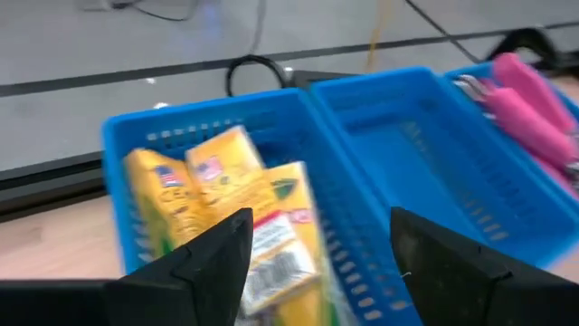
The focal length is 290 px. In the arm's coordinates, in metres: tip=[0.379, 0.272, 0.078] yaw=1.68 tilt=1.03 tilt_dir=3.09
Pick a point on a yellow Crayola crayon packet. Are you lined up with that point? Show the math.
Yellow Crayola crayon packet: pixel (223, 161)
Going straight down, the gripper lands at: (296, 251)
Offset right in the picture ~ -0.039 m
Offset up in the picture ~ 0.052 m
Picture right, in the arm's axes = (cos(yaw), sin(yaw)) = (cos(1.68), sin(1.68)) = (-0.109, 0.994)
Picture up, in the arm's axes = (-sin(yaw), cos(yaw)) = (-0.994, -0.109)
Move = offset right * picture right + offset up * picture up = -0.039 * (-0.109, 0.994) + 0.052 * (-0.994, -0.109) = (-0.047, -0.044) m
Goal = tip + move = (0.379, 0.272) + (-0.047, -0.044) = (0.332, 0.228) m
Distance to move = sqrt((-0.047)**2 + (-0.044)**2) = 0.064 m
Lined up (within 0.02 m)? 0.064 >= 0.02, so no
